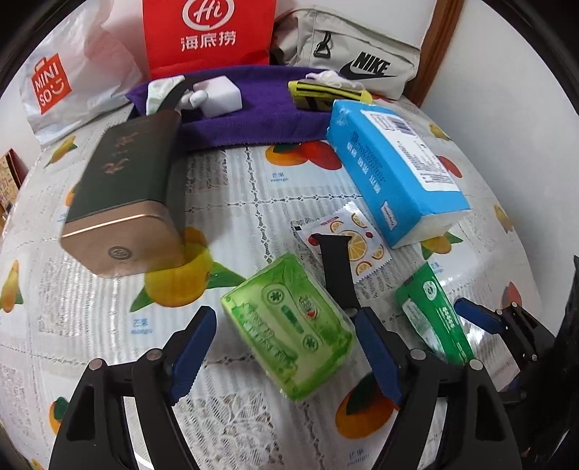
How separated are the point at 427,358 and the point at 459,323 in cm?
13.4

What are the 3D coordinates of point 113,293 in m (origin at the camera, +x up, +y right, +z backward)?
(-0.031, -0.129, -0.128)

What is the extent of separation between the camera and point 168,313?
0.427 ft

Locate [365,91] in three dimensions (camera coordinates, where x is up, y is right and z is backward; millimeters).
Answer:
(189, 94, -201)

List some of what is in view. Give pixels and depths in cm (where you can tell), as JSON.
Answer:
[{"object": "red bag", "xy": [210, 36]}, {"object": "fruit-print tablecloth", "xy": [235, 202], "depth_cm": 18.1}, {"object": "grey bag", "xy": [355, 58]}, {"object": "black strap", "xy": [336, 267], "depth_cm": 15.9}, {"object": "dark green tin", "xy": [126, 195], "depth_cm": 9.7}, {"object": "purple towel", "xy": [261, 108], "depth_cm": 25.6}]

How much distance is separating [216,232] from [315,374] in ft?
0.400

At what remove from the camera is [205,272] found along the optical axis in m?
0.149

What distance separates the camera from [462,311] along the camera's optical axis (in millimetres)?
154

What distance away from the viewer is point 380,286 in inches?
6.34

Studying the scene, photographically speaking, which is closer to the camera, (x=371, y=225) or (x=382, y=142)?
(x=382, y=142)

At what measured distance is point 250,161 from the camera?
0.206 metres

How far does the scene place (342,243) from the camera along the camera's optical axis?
172 millimetres

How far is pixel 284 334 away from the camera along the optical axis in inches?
4.35

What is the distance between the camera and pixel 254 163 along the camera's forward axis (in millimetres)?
205

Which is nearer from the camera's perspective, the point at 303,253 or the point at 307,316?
the point at 307,316

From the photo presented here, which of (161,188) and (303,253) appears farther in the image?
(303,253)

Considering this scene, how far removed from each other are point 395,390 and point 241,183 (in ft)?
0.620

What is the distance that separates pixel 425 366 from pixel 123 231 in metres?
0.155
